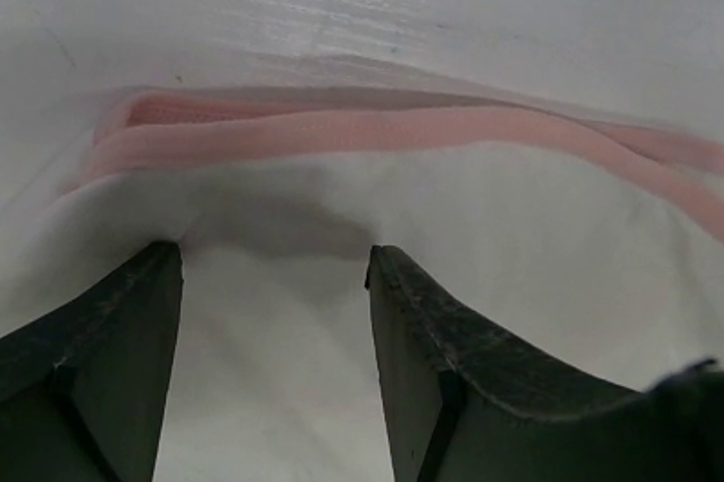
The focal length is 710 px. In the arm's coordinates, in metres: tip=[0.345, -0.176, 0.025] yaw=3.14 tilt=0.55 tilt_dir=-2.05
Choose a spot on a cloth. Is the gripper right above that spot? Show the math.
Cloth: at (603, 241)
Where the gripper would land: (262, 234)
Offset right in the image ~ 0.092 m
Offset up in the image ~ -0.017 m
Image right, in the arm's axes = (cos(yaw), sin(yaw)) = (cos(3.14), sin(3.14)) = (-1.000, 0.002)
Image up, in the arm's axes = (-sin(yaw), cos(yaw)) = (-0.002, -1.000)
Move = offset right * image right + offset up * image up = 0.092 * (-1.000, 0.002) + (-0.017) * (-0.002, -1.000) = (-0.092, 0.017) m
Target = tip + move = (0.345, -0.176) + (-0.092, 0.017) = (0.253, -0.159) m
Distance to move = sqrt((-0.092)**2 + 0.017**2) = 0.094 m
Lined up (within 0.02 m)? 0.094 >= 0.02, so no
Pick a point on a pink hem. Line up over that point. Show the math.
Pink hem: at (161, 132)
Where the gripper would land: (262, 234)
Offset right in the image ~ -0.021 m
Offset up in the image ~ 0.027 m
Image right, in the arm's axes = (cos(yaw), sin(yaw)) = (cos(3.14), sin(3.14)) = (-1.000, 0.002)
Image up, in the arm's axes = (-sin(yaw), cos(yaw)) = (-0.002, -1.000)
Move = offset right * image right + offset up * image up = -0.021 * (-1.000, 0.002) + 0.027 * (-0.002, -1.000) = (0.021, -0.027) m
Target = tip + move = (0.345, -0.176) + (0.021, -0.027) = (0.366, -0.203) m
Distance to move = sqrt(0.021**2 + (-0.027)**2) = 0.034 m
Already lined up (within 0.02 m)? 0.034 >= 0.02, so no
